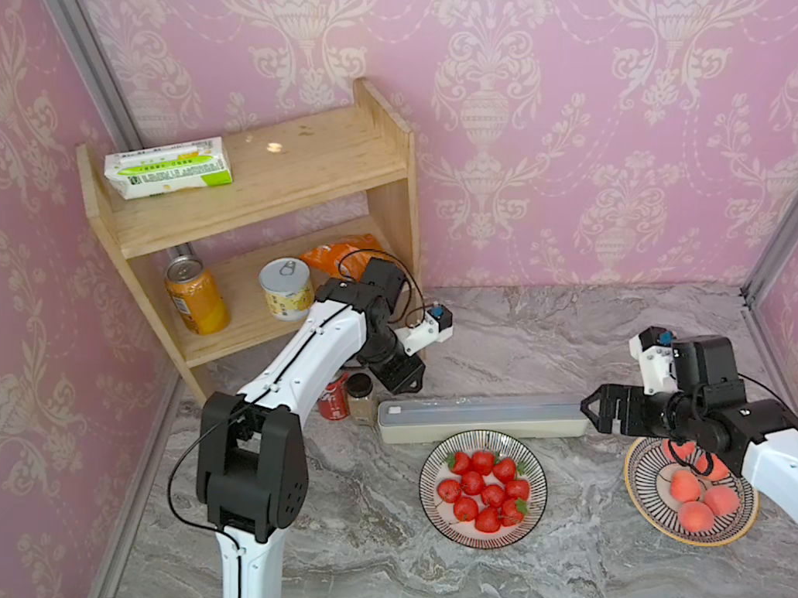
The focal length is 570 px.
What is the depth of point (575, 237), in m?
1.159
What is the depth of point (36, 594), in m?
0.785
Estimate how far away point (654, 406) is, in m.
0.735
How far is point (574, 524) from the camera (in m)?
0.910
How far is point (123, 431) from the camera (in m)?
0.984
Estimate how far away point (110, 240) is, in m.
0.664
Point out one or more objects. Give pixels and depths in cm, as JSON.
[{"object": "orange drink can", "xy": [195, 292], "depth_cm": 80.1}, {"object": "wooden two-tier shelf", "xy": [231, 244], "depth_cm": 117.0}, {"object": "white yellow tin can", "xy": [285, 283], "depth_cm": 86.4}]
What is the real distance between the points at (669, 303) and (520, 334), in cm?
33.6
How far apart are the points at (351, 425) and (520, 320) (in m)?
0.410
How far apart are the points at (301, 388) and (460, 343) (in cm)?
60.1
